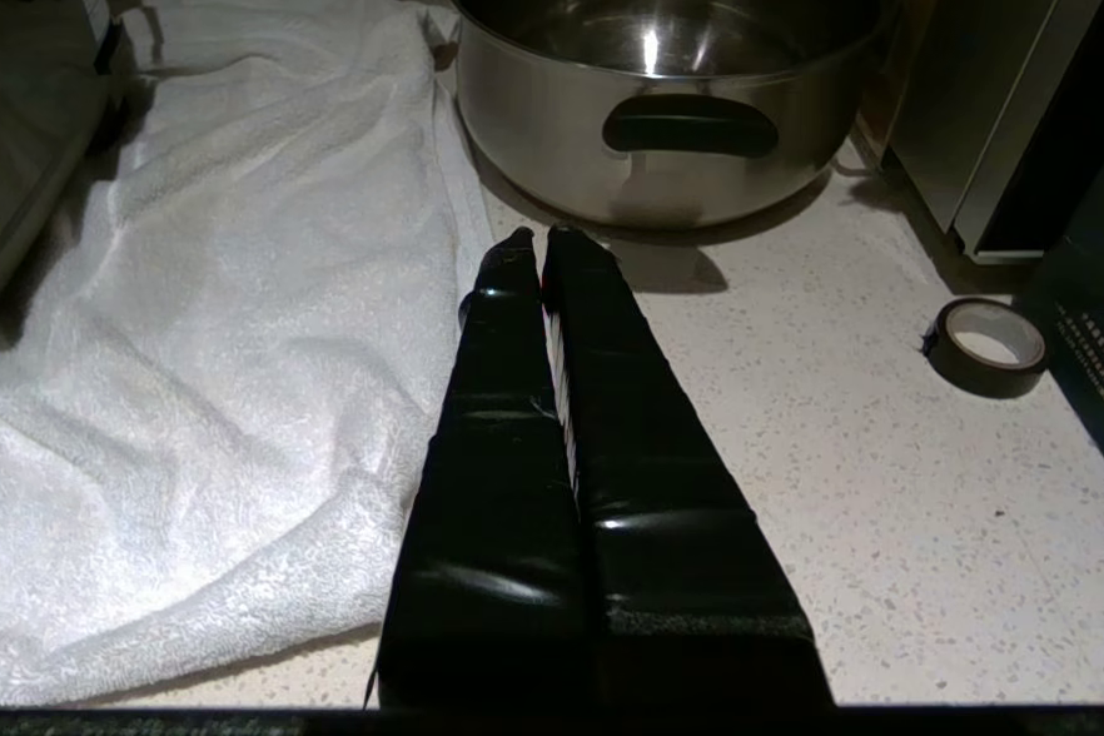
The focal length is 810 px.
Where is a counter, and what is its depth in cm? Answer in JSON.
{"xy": [933, 536], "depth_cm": 33.2}
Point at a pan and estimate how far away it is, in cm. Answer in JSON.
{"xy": [670, 53], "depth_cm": 55.3}
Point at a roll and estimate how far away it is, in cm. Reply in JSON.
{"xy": [986, 343], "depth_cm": 40.0}
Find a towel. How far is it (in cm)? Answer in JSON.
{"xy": [208, 334], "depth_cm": 41.0}
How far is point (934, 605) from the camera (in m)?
0.31
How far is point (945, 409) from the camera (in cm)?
37.6
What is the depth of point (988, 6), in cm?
38.8
